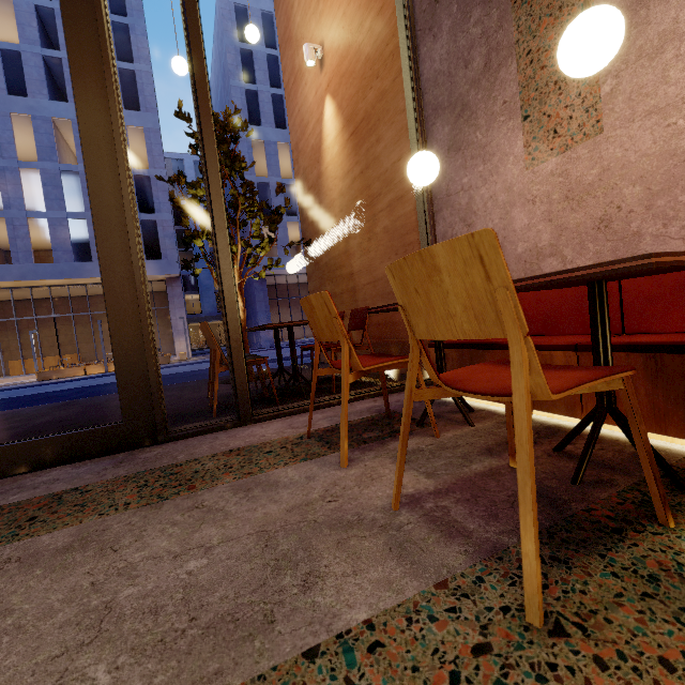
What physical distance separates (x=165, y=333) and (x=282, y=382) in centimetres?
3023

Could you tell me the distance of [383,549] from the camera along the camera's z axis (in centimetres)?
102

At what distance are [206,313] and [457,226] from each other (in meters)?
49.6

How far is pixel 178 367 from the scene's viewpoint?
16156 mm

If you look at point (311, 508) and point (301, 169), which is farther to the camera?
point (301, 169)

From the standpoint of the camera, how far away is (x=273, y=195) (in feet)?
88.0

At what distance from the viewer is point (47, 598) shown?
0.98 meters

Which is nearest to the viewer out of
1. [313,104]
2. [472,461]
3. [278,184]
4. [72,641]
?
[72,641]

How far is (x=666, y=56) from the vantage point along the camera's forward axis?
169 cm

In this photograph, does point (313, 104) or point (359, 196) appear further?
point (313, 104)

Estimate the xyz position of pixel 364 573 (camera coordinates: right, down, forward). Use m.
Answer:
(0.06, 0.63, 0.93)

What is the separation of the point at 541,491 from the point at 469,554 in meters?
0.46

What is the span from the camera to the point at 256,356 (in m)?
3.48

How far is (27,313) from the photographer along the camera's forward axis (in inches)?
1060

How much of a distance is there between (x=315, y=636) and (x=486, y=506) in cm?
70

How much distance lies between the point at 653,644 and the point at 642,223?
2.01 meters

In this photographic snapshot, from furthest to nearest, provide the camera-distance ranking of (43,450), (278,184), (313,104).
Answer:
(278,184) → (313,104) → (43,450)

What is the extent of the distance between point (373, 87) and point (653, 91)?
3.09 metres

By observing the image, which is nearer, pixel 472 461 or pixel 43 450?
pixel 472 461

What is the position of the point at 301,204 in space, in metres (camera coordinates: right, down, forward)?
(-0.81, -2.71, 6.75)

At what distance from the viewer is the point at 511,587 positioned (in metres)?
0.83

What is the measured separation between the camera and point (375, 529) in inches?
44.3

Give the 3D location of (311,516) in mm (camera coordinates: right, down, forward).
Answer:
(-111, 632, 1245)
